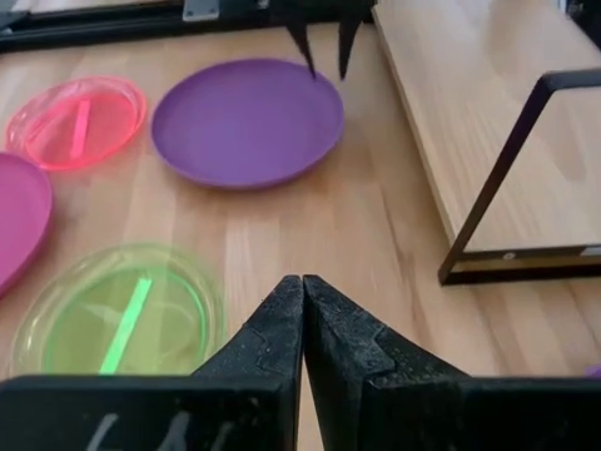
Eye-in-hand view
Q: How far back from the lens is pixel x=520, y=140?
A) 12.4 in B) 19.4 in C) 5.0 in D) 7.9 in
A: D
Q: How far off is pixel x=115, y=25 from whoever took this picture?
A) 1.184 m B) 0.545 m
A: B
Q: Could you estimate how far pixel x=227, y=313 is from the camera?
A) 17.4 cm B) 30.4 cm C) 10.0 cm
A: B
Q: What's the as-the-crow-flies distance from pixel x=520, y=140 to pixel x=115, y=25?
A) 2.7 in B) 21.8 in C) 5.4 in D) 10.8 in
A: B
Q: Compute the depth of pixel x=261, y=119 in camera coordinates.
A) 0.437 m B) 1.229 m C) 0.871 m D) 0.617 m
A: A
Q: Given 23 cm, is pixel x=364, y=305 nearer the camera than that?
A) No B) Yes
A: A
